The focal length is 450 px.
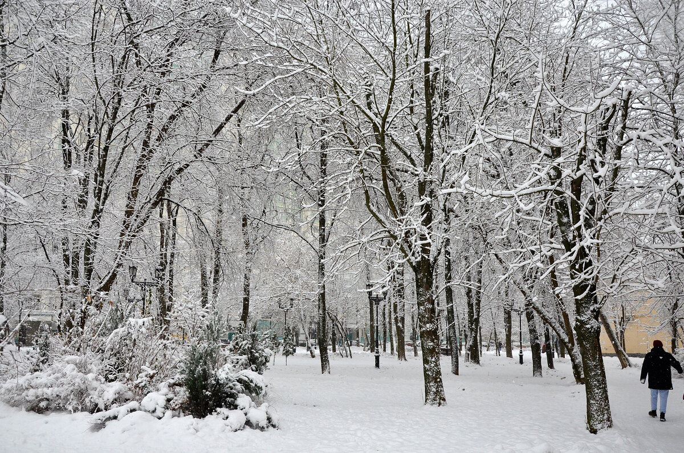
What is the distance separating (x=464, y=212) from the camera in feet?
38.0

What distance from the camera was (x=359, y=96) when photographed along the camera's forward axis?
979 centimetres

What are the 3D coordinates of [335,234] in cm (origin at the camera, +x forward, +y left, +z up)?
(1953, 29, -35)

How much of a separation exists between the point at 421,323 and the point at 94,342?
648 cm

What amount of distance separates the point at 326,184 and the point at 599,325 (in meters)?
7.81

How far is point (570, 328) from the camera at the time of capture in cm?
1355

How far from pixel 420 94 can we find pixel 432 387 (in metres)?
7.43

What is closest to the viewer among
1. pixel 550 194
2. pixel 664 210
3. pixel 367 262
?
pixel 664 210

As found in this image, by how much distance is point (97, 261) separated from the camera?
449 inches

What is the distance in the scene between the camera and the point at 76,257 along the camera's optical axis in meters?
11.9

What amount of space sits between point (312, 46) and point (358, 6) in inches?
49.1

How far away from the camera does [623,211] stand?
560cm

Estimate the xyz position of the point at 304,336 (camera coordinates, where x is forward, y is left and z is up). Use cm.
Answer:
(7244, 616, -1789)

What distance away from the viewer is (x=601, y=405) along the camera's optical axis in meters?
7.29

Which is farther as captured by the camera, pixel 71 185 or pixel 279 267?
pixel 279 267

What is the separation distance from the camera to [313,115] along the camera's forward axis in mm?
9984

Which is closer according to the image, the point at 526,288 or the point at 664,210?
the point at 664,210

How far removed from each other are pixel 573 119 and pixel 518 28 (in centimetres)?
219

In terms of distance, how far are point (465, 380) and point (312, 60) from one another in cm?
1149

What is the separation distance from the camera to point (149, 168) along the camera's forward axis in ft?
42.0

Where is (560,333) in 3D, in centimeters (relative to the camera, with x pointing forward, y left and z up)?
(1446, -709, -346)

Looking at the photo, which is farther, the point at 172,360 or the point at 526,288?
the point at 526,288

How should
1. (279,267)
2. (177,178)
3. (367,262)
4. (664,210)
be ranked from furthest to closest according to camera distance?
1. (279,267)
2. (177,178)
3. (367,262)
4. (664,210)
